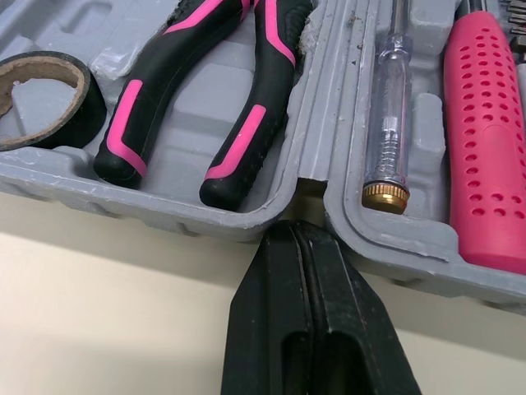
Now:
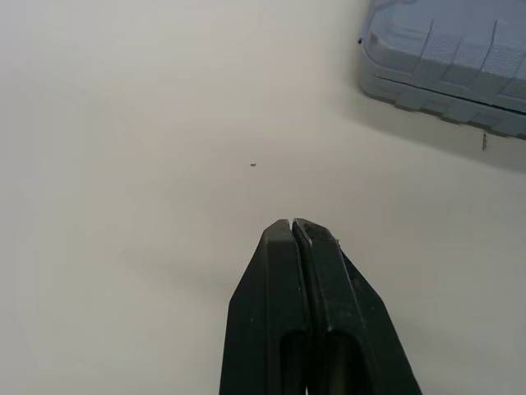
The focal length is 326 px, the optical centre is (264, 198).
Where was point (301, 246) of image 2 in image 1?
on the gripper
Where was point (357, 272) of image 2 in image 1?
on the gripper
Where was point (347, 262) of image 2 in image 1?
on the gripper
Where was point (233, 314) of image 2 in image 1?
on the gripper
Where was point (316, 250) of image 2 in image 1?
on the gripper
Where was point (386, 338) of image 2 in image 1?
on the gripper
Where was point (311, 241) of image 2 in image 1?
on the gripper
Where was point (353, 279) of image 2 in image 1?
on the gripper
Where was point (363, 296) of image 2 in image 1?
on the gripper
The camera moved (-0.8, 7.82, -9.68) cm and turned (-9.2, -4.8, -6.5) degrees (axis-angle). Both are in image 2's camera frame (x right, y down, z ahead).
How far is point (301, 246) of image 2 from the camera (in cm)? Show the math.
Match in image 1: it moves with the camera, so can't triangulate
Depth ≈ 7.6 cm
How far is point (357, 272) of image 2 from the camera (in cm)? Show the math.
Match in image 1: it moves with the camera, so can't triangulate
Depth ≈ 7.0 cm
